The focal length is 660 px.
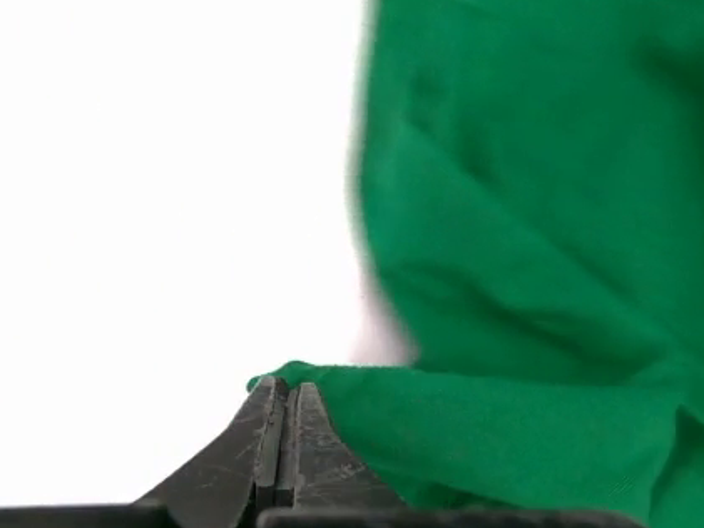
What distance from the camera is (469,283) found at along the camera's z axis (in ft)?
0.679

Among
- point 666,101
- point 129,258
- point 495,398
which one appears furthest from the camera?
point 129,258

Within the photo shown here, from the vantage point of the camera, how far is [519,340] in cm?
20.6

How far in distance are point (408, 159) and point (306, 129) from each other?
0.037 m

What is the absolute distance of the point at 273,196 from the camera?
0.227m

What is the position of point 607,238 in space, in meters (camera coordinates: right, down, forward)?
(0.080, -0.008, 0.209)

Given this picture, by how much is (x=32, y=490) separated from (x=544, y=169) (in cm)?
21.7

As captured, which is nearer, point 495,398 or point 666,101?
point 495,398

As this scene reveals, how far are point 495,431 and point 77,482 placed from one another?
15.5cm

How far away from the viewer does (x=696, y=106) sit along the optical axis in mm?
207

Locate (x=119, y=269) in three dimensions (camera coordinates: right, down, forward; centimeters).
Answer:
(-8.4, 0.2, 23.3)

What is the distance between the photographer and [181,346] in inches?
9.04

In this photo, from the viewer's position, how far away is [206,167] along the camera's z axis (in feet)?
0.753

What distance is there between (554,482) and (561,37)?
0.452 feet

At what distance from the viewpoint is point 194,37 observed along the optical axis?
9.09 inches

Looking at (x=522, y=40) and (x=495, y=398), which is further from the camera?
(x=522, y=40)

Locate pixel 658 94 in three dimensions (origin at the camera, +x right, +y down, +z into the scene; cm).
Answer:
(9.5, -5.2, 21.2)

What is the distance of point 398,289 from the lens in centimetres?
21.5

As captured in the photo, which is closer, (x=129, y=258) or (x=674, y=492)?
(x=674, y=492)

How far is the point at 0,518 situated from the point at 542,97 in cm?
21.2

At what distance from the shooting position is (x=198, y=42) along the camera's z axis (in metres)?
0.231

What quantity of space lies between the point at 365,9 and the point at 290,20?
26 millimetres

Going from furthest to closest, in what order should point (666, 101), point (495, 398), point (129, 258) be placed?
point (129, 258), point (666, 101), point (495, 398)
